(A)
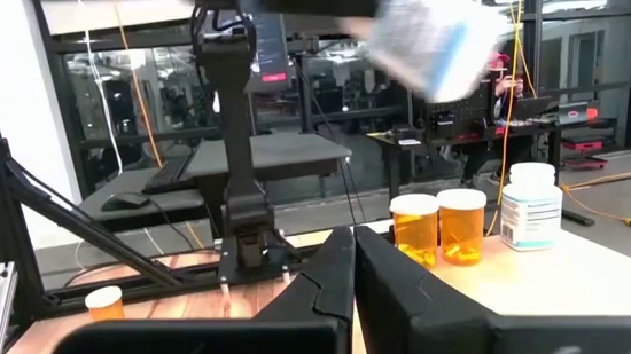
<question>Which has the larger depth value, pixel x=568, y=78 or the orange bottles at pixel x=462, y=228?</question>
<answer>Pixel x=568, y=78 is more distant.</answer>
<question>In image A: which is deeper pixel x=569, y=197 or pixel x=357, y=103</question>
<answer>It's pixel x=357, y=103.</answer>
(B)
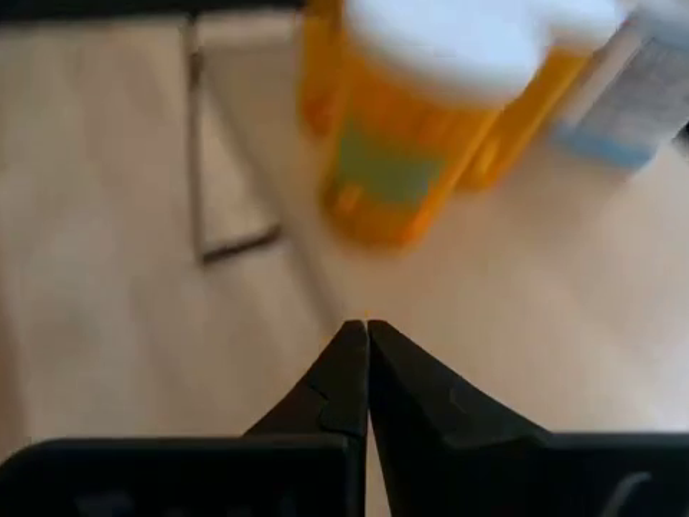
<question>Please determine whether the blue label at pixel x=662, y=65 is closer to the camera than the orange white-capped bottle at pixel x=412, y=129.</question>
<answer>No</answer>
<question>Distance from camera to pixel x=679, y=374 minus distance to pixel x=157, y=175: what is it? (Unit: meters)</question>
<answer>Approximately -0.19 m.</answer>
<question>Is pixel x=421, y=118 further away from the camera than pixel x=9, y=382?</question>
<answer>No</answer>
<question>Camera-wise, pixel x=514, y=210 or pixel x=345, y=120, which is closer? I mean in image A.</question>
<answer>Pixel x=514, y=210 is closer.</answer>
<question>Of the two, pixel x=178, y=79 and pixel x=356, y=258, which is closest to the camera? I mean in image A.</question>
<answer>Looks like pixel x=356, y=258.</answer>
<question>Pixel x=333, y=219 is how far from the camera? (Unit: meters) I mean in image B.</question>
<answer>It's about 0.14 m away.</answer>
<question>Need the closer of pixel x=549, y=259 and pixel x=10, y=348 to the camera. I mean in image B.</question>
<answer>Pretty sure it's pixel x=549, y=259.</answer>
